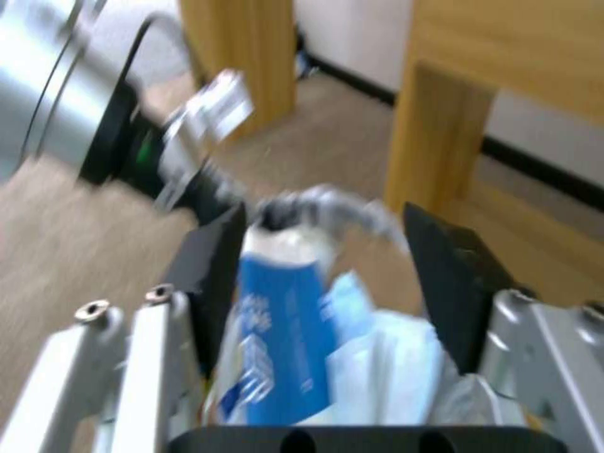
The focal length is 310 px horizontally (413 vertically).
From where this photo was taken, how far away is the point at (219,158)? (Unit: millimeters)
987 mm
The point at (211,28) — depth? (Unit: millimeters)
855 mm
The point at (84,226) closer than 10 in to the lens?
No
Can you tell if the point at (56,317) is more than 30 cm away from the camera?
Yes
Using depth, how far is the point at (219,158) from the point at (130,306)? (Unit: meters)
0.447 m
